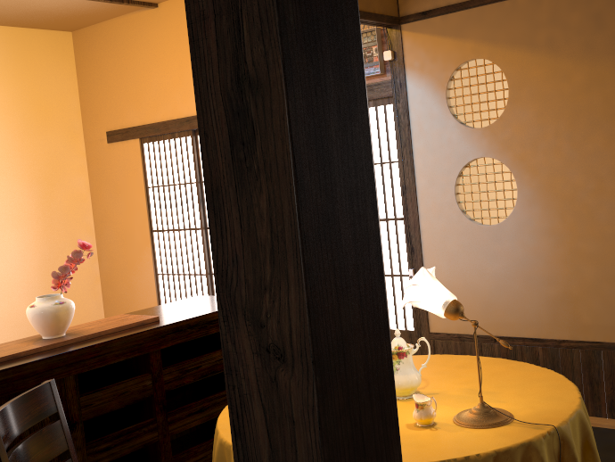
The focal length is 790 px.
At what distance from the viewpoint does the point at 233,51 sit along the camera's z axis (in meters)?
0.64

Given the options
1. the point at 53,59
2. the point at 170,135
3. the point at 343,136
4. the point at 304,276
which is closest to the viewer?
the point at 304,276

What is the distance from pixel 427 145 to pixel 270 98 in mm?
4482

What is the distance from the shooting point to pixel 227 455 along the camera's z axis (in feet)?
8.65

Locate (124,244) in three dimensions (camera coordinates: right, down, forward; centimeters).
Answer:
(-164, 12, 715)

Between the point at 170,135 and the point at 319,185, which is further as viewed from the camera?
the point at 170,135

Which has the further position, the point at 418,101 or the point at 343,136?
the point at 418,101

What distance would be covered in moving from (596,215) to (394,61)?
5.35 feet

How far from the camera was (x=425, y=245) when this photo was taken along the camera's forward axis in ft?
16.8

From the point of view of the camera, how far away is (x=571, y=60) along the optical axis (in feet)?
14.3

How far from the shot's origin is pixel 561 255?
4.53 meters

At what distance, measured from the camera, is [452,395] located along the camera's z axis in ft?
9.43

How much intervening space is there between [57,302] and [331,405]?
9.05 feet

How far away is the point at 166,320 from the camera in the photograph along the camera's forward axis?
3490 mm

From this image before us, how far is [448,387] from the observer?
117 inches

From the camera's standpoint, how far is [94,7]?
21.1 ft

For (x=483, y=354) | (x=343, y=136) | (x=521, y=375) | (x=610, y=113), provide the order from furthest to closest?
(x=483, y=354), (x=610, y=113), (x=521, y=375), (x=343, y=136)

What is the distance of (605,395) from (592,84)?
175 cm

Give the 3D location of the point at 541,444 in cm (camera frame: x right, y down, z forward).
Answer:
(70, 64, 237)

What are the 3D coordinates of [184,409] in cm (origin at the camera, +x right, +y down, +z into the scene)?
(-53, 78, 347)

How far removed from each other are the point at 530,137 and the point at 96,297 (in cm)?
448

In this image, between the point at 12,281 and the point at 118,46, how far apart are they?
2201 millimetres

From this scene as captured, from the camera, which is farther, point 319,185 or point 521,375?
point 521,375
